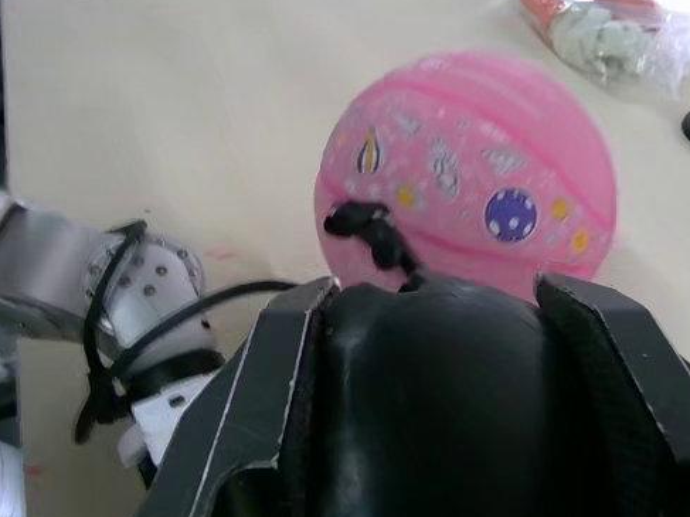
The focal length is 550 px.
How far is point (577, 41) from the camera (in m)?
0.653
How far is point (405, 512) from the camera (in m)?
0.063
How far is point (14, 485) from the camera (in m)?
0.417
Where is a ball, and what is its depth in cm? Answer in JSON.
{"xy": [486, 160], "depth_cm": 26.3}
